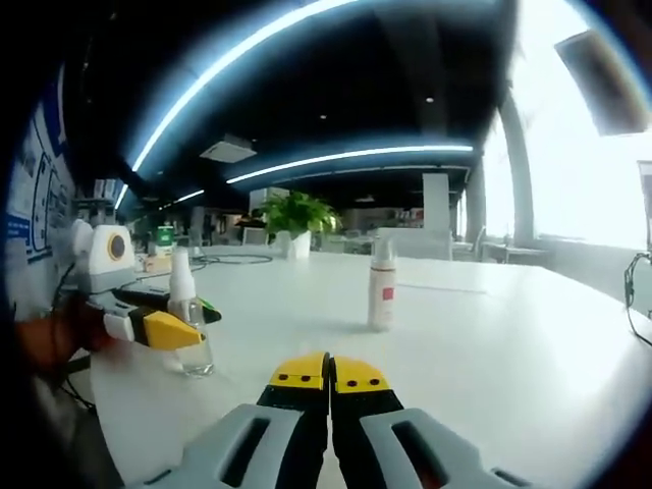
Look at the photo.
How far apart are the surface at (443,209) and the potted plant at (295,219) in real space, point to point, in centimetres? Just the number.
405.0
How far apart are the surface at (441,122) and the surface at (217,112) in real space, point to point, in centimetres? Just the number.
329.9
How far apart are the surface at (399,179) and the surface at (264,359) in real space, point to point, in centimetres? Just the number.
504.0
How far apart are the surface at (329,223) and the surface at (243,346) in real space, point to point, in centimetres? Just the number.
84.5
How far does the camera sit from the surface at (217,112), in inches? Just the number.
91.2
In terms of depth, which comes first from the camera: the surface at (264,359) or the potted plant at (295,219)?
surface at (264,359)
